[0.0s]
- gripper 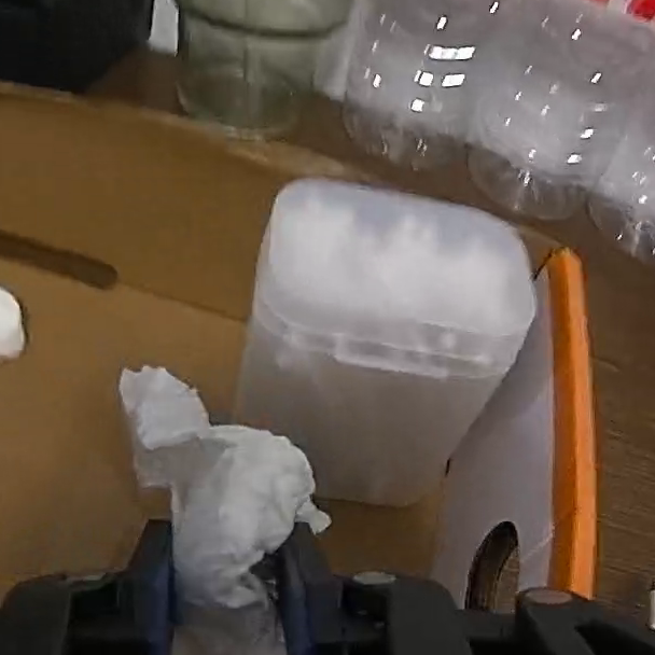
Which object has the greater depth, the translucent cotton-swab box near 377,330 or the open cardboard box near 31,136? open cardboard box
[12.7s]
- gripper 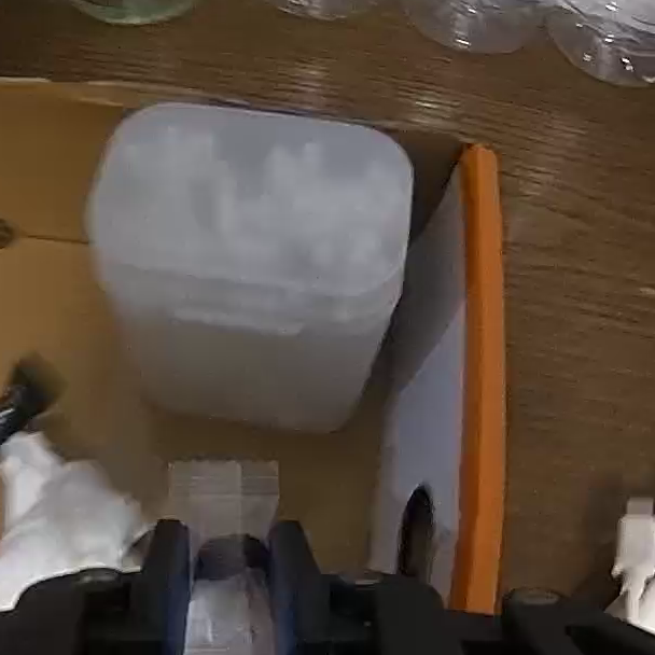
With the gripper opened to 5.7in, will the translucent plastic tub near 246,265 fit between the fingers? yep
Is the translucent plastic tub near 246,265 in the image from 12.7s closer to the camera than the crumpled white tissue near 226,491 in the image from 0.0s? nope
